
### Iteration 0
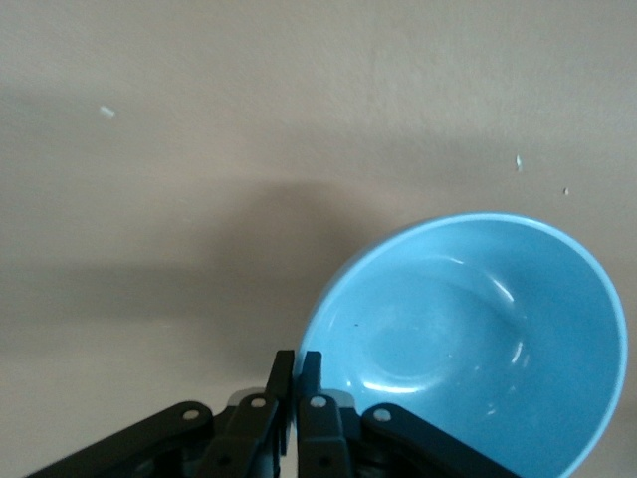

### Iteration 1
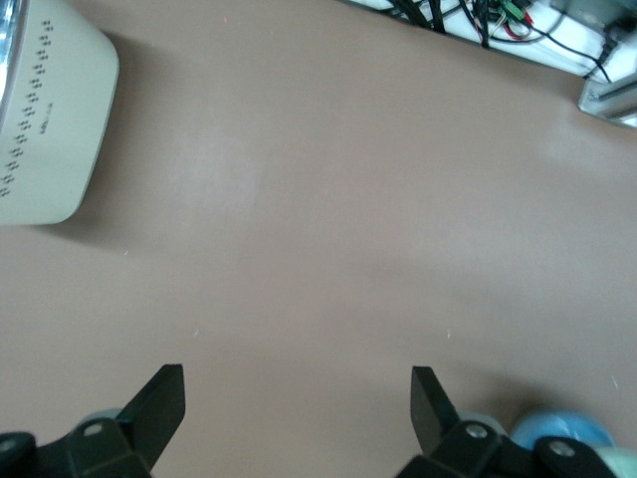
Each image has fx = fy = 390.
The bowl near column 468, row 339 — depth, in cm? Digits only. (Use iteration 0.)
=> 18.7
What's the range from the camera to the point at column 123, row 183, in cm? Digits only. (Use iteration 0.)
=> 19.9
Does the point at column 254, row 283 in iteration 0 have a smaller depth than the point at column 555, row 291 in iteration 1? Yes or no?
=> yes
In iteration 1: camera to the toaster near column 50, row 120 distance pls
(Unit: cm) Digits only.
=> 38.4
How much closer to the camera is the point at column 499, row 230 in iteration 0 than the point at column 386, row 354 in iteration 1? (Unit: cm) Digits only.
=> 37.1
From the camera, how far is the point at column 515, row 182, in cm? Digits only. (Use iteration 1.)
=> 51.6
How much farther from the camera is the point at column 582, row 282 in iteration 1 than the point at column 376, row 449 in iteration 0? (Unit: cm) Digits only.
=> 42.2
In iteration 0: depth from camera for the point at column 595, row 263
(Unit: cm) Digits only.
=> 15.1
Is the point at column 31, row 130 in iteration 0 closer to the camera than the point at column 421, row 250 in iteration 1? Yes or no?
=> yes
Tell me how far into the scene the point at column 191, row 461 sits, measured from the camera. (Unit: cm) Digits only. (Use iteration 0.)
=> 10.8
